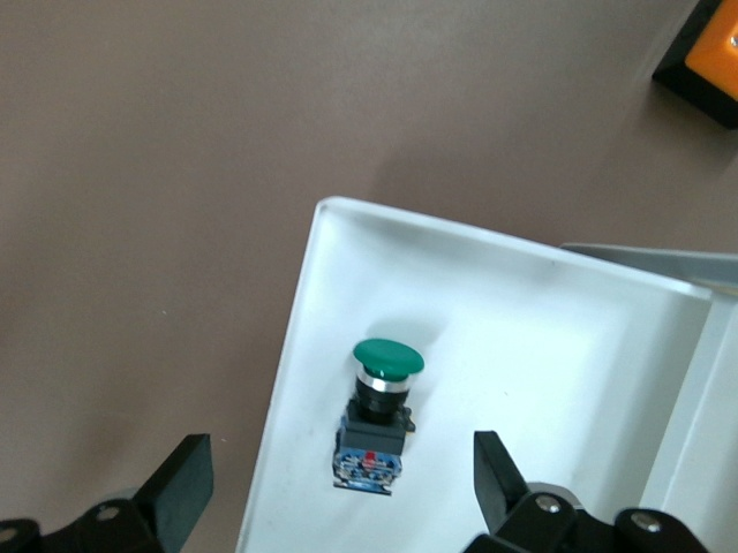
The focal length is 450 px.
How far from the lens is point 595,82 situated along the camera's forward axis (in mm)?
321

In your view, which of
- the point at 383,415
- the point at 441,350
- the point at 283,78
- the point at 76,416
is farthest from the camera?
the point at 76,416

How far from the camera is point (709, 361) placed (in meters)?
0.21

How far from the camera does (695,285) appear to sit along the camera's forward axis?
216 millimetres

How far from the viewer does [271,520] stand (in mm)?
268

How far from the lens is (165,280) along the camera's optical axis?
0.33 meters

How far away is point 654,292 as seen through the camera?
0.24 meters

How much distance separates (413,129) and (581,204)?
13.9 centimetres

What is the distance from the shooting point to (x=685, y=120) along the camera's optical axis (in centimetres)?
32.7

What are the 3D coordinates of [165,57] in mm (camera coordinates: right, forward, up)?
(-142, 304, 152)

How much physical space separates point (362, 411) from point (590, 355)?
13.7 centimetres

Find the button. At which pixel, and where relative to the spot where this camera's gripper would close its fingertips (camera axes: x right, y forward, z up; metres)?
(378, 415), offset (0.015, 0.070, -0.012)

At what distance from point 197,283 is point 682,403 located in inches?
12.15

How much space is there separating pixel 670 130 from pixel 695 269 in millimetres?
169

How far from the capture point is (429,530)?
0.28m

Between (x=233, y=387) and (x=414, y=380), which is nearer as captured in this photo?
(x=414, y=380)

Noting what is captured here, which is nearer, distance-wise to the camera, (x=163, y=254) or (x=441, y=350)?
(x=441, y=350)

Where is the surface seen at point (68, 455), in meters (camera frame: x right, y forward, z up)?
(-0.237, 0.345, -0.139)
